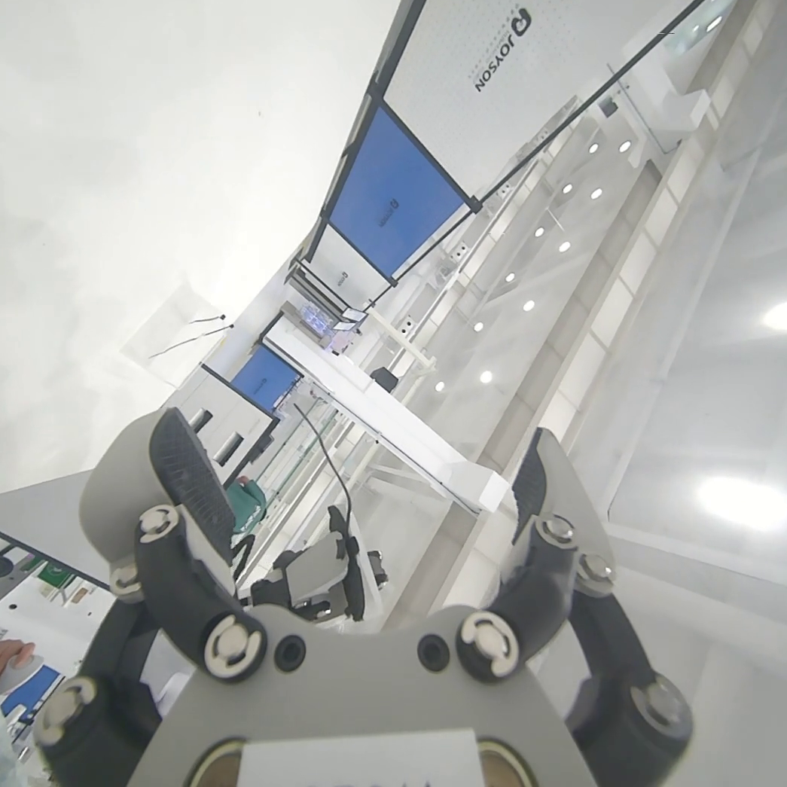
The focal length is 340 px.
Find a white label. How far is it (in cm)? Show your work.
Location: (429, 758)
Endpoints: (242, 758), (478, 758)
Size in pixels = 478 - 242 = 236 px
Real size ~ 3.3 cm
Distance = focal length * real size / size in pixels = 340 * 3.3 / 236 = 4.8 cm
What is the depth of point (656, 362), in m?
3.404
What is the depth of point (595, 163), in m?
4.925
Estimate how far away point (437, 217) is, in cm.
246.9
